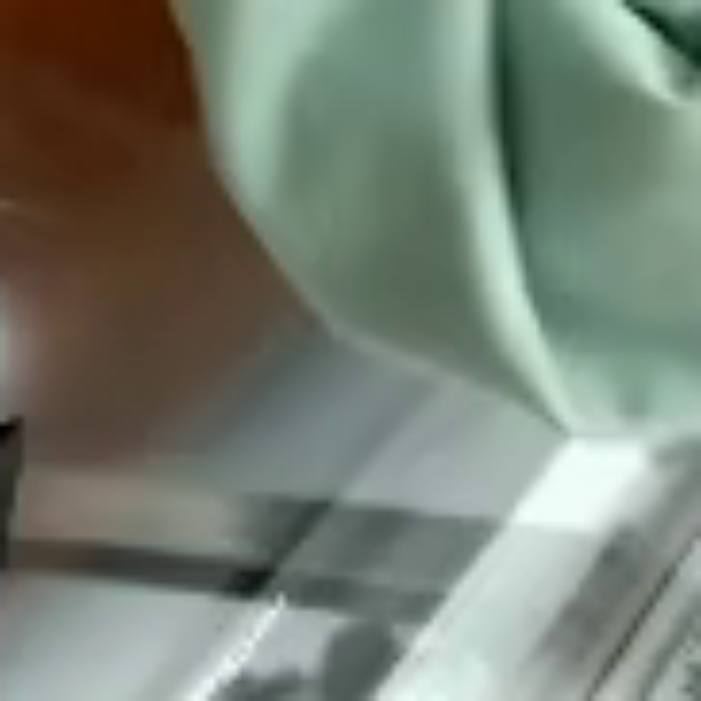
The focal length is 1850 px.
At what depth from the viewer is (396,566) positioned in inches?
14.84

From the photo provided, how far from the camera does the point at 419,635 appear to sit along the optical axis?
38.6cm

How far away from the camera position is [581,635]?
44.9 centimetres

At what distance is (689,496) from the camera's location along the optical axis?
479mm

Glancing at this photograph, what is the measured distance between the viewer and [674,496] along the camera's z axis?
18.52 inches
